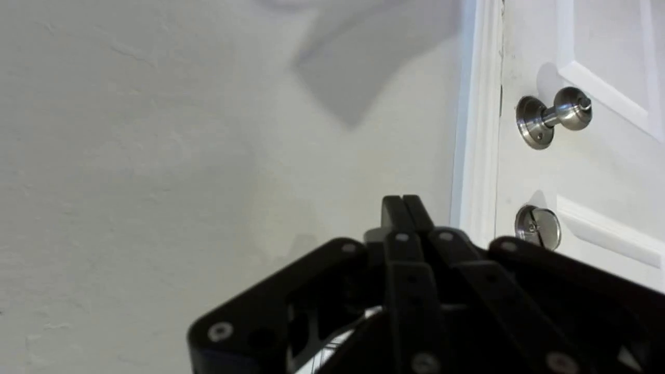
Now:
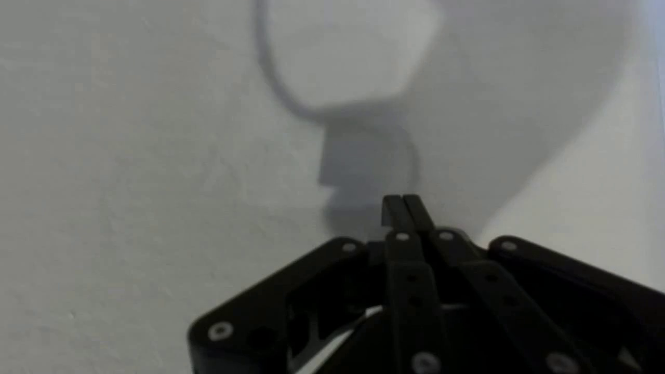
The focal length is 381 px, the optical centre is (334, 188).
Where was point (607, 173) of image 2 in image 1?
[415, 162]
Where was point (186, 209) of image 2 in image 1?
[88, 182]
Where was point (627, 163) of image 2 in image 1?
[429, 155]
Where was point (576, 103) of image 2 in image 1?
[400, 110]
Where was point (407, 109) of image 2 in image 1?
[272, 109]
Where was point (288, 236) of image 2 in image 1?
[173, 204]
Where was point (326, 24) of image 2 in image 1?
[209, 34]
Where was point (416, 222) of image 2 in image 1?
on the gripper
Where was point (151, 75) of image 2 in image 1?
[53, 70]
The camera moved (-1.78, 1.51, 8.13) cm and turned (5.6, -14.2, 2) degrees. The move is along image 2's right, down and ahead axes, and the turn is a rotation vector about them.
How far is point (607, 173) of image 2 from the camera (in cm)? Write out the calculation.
Match in image 1: (415, 162)
Lens distortion: small
Corrected for the turn = (415, 162) rotated by (-5.6, 14.2, -2) degrees = (521, 194)
Shift in x = 521 − 607 = -86 px
Pixels from centre = 521 − 334 = 187 px
Depth = (focal length × move right − pixels from centre × move ahead) ÷ shift = (381 × (-1.78) − 187 × 8.13) ÷ (-86) = (-678.18 − 1520.31) ÷ (-86) = -2198.49 ÷ (-86) = 25.6 cm
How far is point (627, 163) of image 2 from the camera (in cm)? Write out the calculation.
Match in image 1: (429, 155)
Lens distortion: small
Corrected for the turn = (429, 155) rotated by (-5.6, 14.2, -2) degrees = (537, 186)
Shift in x = 537 − 627 = -90 px
Pixels from centre = 537 − 334 = 203 px
Depth = (focal length × move right − pixels from centre × move ahead) ÷ shift = (381 × (-1.78) − 203 × 8.13) ÷ (-90) = (-678.18 − 1650.39) ÷ (-90) = -2328.57 ÷ (-90) = 25.9 cm
